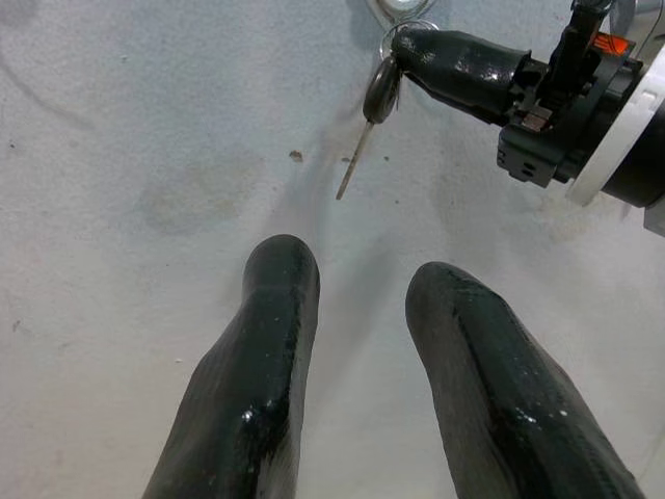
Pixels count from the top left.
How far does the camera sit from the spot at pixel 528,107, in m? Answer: Close to 0.174 meters.
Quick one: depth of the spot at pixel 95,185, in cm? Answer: Looks like 24.9 centimeters.
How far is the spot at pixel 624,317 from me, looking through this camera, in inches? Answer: Estimated at 15.8 inches.
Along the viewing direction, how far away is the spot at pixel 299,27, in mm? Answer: Depth: 235 millimeters.
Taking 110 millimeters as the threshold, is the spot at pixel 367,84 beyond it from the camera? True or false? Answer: true
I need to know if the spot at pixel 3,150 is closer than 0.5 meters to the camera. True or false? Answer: true
